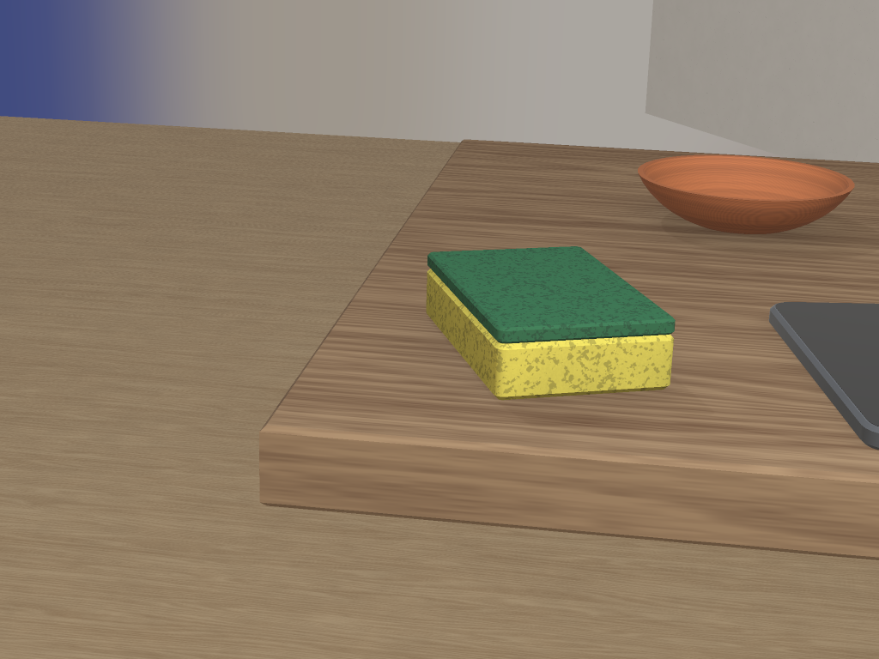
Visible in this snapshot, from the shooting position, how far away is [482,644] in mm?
2023

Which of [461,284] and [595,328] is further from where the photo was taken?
[461,284]

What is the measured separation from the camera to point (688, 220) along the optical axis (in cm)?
79.9

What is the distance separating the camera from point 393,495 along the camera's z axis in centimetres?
51.9

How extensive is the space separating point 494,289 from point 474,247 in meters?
0.168

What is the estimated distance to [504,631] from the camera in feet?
6.750

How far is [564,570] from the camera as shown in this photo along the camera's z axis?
2236mm

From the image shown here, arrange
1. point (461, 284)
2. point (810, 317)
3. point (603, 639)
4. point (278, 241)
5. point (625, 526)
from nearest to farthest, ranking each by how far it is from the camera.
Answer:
point (625, 526) < point (461, 284) < point (810, 317) < point (603, 639) < point (278, 241)

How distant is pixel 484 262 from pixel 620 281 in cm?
5.7

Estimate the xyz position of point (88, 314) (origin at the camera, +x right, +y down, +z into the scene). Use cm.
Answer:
(-76.1, -3.3, 332.4)

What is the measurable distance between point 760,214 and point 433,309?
0.712 ft

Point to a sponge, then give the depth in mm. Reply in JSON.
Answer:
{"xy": [548, 323], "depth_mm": 546}

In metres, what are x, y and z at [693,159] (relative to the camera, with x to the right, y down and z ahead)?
(0.142, -0.095, 0.855)

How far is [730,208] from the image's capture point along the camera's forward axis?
762 millimetres

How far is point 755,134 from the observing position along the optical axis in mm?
5342

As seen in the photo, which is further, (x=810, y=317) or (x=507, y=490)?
(x=810, y=317)

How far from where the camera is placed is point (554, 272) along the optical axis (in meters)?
0.609

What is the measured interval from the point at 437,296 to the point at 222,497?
6.157ft
